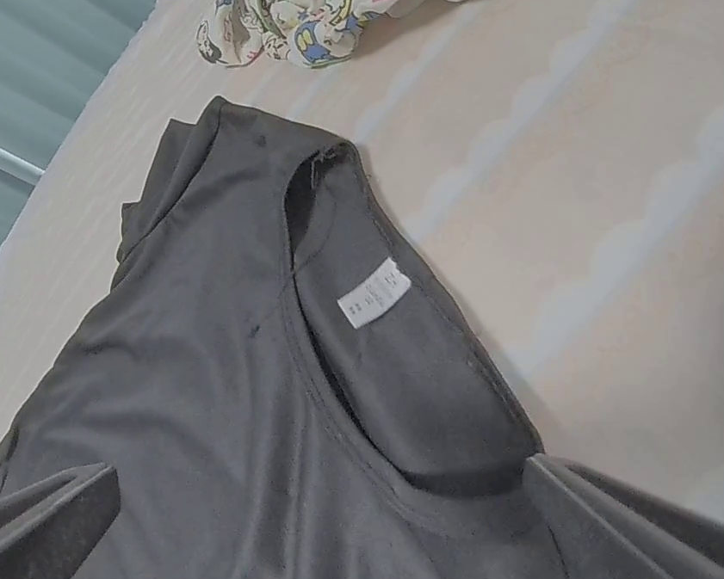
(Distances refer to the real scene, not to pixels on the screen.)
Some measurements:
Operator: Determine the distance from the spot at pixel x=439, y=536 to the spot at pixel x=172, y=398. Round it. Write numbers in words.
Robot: nineteen centimetres
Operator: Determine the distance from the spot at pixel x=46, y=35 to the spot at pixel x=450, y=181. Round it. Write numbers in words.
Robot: one hundred fifty-nine centimetres
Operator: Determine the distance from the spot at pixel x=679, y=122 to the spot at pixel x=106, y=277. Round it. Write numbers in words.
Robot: forty-eight centimetres
